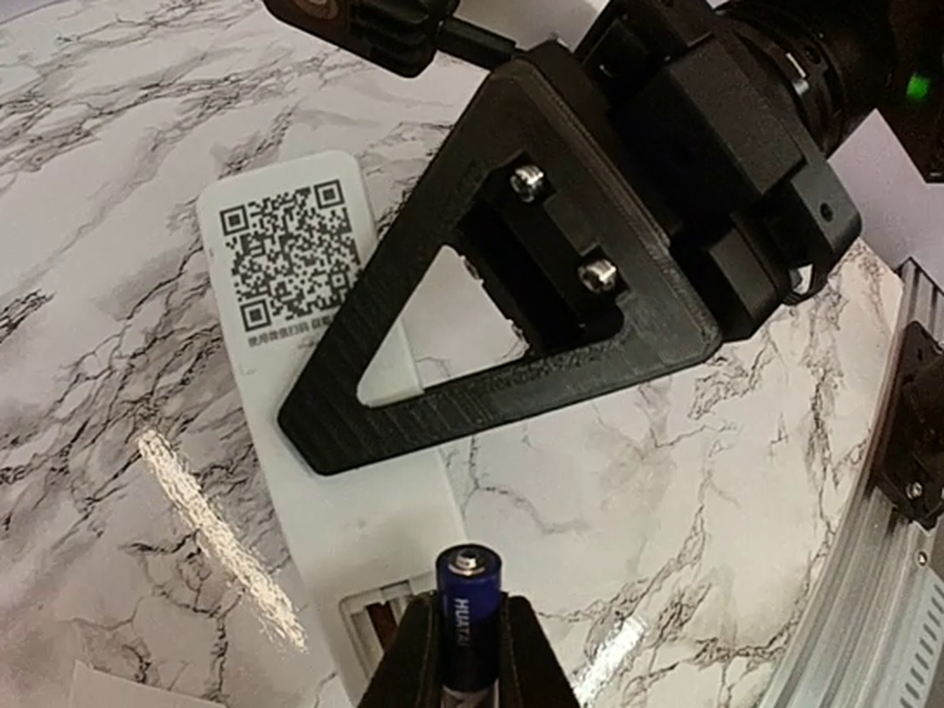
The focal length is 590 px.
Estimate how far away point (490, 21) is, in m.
0.130
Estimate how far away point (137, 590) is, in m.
0.186
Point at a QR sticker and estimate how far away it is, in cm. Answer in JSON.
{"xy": [288, 240], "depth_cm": 11.0}
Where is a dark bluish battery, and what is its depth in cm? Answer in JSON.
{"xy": [471, 587], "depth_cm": 8.2}
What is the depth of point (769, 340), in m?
0.353
